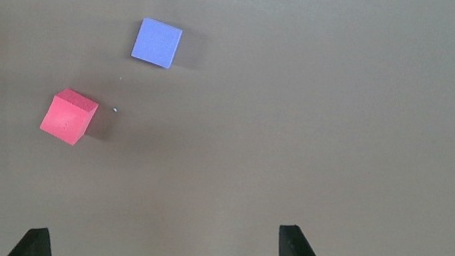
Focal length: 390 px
Compared with the spot now at the image centre, does the violet-looking cube at column 158, row 37 slip out of the picture later or earlier when the camera turns left?
later
To keep a napkin apart from the violet-looking cube at column 158, row 37, which side of the photo, left or right, should it be placed on?
right
